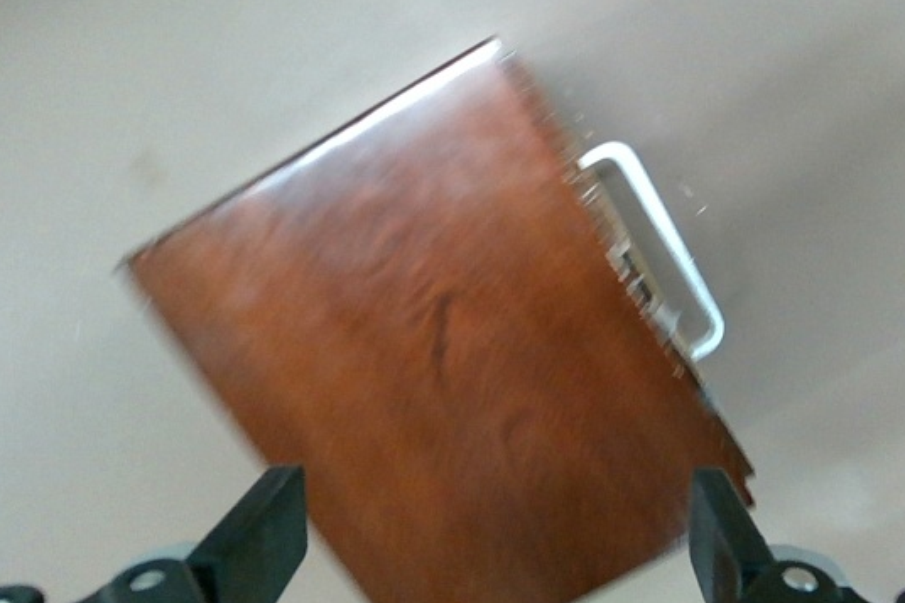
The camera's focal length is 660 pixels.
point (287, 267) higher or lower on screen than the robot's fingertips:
higher
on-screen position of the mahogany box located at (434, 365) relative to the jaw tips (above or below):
above
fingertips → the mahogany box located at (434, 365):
241mm
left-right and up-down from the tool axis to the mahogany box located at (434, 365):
left: 55mm, down: 37mm
